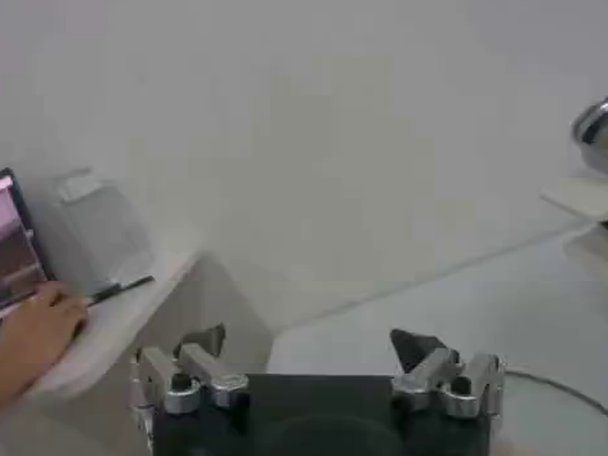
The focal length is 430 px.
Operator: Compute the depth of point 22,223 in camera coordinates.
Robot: 701 millimeters
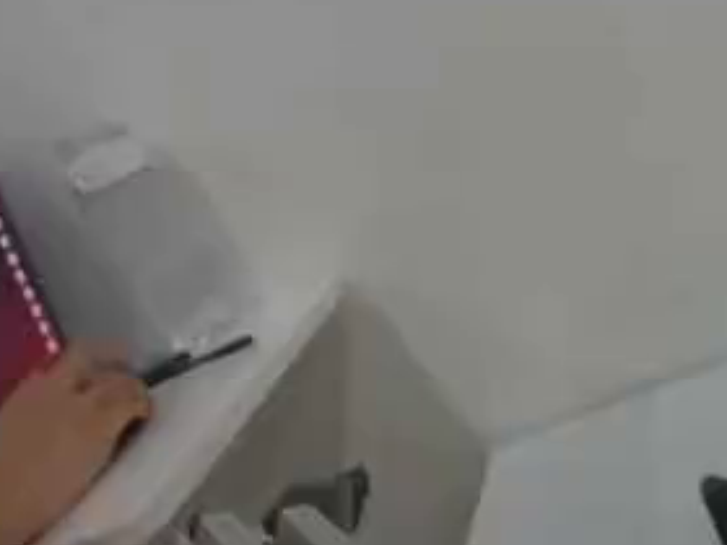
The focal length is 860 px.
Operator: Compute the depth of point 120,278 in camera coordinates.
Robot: 827 millimeters
